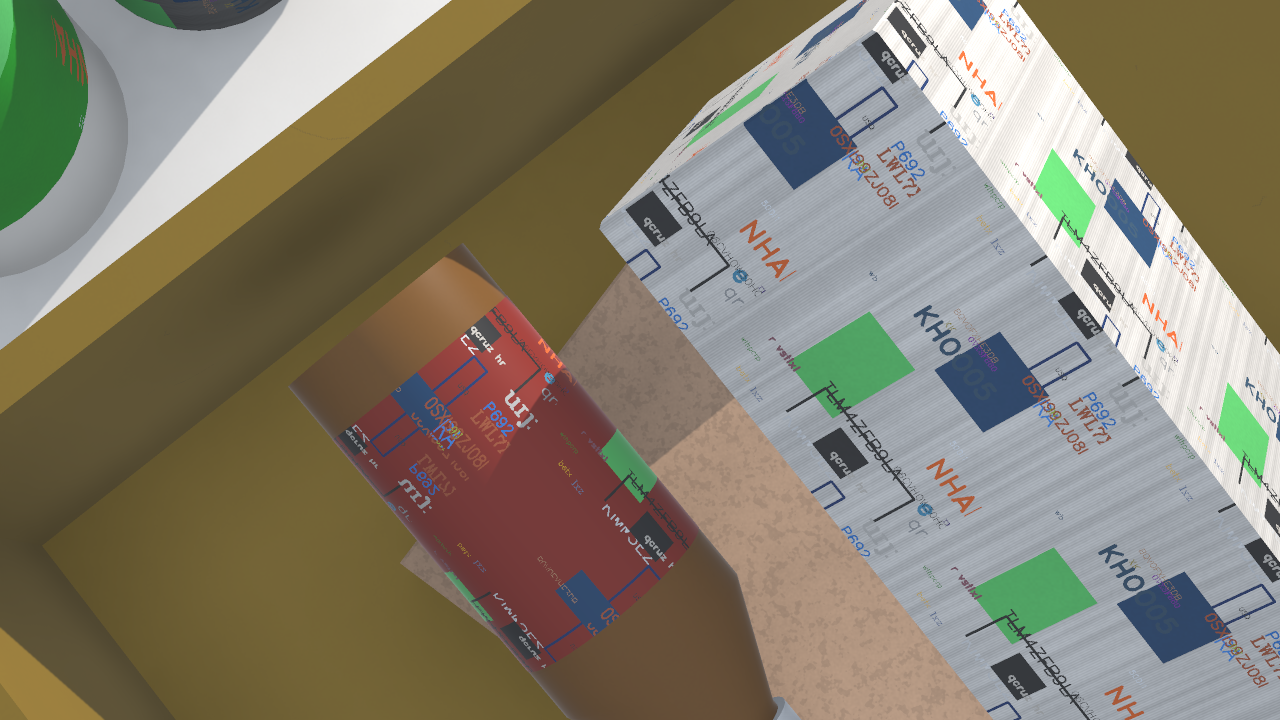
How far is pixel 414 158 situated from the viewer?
46.1cm

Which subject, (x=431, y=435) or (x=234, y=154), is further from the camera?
(x=234, y=154)

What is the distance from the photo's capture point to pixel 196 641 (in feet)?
1.707

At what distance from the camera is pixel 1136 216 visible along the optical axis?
0.405m

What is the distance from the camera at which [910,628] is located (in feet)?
1.598

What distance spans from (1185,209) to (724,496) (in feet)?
0.484

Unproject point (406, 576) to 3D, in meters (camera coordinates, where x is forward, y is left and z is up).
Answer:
(0.523, 0.059, -0.055)

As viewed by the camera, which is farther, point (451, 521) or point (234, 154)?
point (234, 154)

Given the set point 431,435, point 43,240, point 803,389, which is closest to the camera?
point 803,389

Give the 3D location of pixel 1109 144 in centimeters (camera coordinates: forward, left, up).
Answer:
(41.4, -9.4, 4.3)

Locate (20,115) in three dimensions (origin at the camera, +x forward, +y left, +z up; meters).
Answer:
(0.459, 0.137, 0.054)

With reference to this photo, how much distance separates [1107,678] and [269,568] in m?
0.222

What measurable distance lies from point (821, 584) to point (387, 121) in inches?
6.02

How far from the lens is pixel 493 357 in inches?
17.20

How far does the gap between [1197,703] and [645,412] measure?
0.155 metres

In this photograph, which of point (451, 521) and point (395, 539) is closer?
point (451, 521)

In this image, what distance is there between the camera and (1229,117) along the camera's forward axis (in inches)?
21.24

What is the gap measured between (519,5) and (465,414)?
85 millimetres

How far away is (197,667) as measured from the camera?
519 mm

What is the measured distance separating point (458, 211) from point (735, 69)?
82mm

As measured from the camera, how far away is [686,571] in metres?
0.444

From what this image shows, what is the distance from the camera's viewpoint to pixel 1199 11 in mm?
543

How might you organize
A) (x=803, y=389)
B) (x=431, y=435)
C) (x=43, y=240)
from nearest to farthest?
(x=803, y=389) → (x=431, y=435) → (x=43, y=240)
